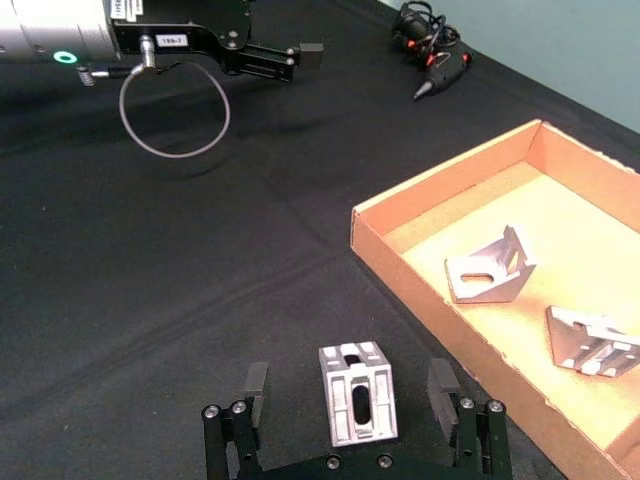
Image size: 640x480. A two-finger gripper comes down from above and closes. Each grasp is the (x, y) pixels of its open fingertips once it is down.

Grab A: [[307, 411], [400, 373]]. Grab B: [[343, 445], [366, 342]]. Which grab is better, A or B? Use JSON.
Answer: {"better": "A", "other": "slips"}

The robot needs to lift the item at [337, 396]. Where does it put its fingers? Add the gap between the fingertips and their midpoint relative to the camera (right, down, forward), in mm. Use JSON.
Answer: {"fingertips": [[305, 394], [405, 382]], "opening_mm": 56, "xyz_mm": [20, 82, 217]}

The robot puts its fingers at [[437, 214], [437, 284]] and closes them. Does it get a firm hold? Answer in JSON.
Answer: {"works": false, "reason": "misses"}

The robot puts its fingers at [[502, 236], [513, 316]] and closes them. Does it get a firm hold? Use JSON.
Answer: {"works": true}

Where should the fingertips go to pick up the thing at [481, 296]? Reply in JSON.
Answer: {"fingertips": [[485, 233], [508, 315]]}

